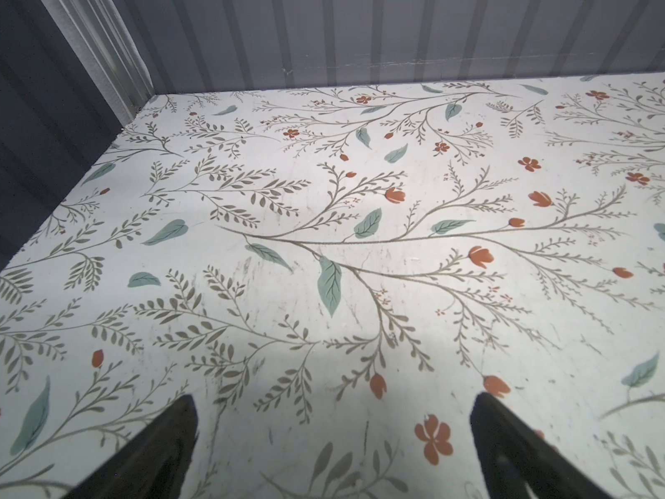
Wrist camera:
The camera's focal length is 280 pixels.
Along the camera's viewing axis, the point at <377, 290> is 17.1 cm out.
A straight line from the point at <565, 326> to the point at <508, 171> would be 12.5 cm long.
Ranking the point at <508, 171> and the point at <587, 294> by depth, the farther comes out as the point at <508, 171>.
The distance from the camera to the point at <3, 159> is 24.7 cm.
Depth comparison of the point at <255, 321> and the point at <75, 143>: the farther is the point at <75, 143>.
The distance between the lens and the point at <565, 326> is 15.1 cm.
